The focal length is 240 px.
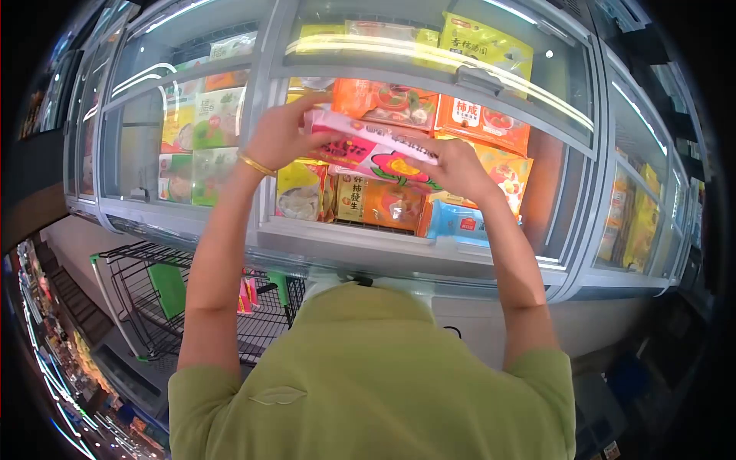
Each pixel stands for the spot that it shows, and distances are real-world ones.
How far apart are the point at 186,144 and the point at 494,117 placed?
100.5 centimetres

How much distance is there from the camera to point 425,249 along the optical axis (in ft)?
1.341

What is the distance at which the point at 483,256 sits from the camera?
1.306 ft

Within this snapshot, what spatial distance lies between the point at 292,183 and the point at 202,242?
1.259 feet

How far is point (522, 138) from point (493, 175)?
149mm

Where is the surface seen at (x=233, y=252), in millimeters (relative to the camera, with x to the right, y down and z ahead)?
(-159, 21, 250)

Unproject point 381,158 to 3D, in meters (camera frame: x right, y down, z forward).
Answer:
(0.025, -0.117, 0.351)

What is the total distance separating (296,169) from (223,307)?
0.418 metres

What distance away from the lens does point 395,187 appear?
0.716 meters

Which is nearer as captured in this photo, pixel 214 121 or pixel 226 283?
pixel 226 283

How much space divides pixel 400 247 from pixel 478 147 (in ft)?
1.082

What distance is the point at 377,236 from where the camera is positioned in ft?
1.353

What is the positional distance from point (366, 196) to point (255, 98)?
46.5 cm

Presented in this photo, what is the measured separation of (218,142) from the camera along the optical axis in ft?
1.924

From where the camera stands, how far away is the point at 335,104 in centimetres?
52.5

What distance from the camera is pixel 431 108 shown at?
1.705ft

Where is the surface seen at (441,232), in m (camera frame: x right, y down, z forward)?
(0.181, -0.006, 0.539)

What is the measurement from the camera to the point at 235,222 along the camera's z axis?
24.3 centimetres

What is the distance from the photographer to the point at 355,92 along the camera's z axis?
1.695ft
